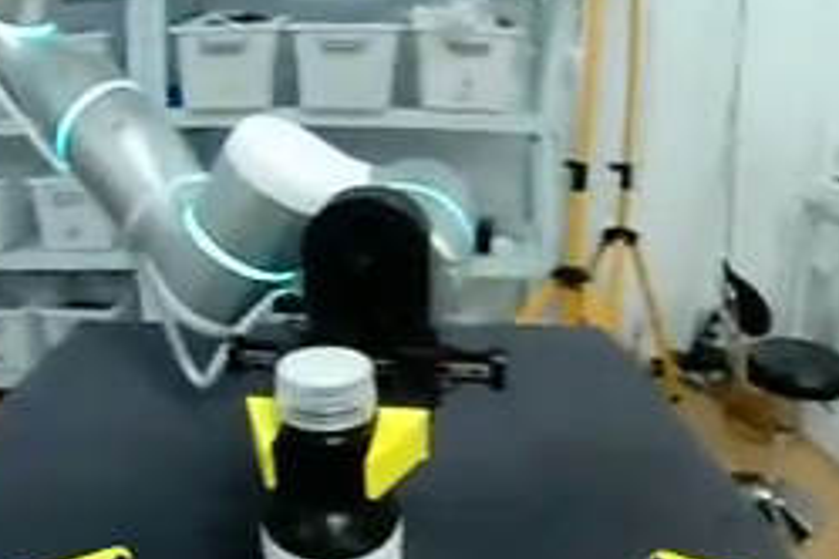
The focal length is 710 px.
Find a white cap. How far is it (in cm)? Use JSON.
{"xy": [325, 382], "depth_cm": 27.6}
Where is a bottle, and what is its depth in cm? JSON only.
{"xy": [331, 537], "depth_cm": 28.7}
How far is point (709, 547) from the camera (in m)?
0.478
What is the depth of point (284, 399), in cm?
28.1
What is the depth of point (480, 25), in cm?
176.4
